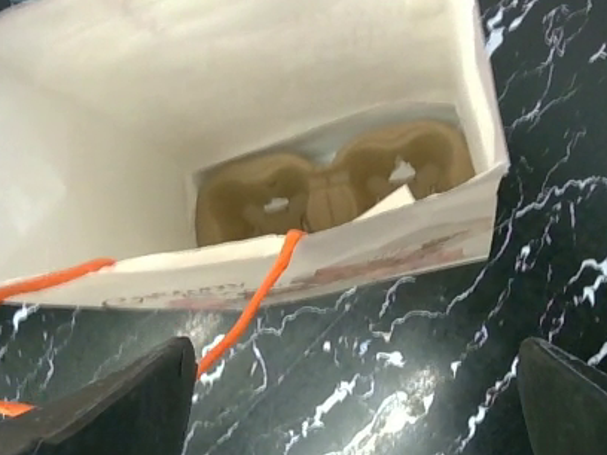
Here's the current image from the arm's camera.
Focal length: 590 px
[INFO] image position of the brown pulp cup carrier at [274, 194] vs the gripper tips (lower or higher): higher
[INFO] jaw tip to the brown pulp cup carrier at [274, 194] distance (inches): 13
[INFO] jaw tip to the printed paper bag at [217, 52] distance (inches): 9
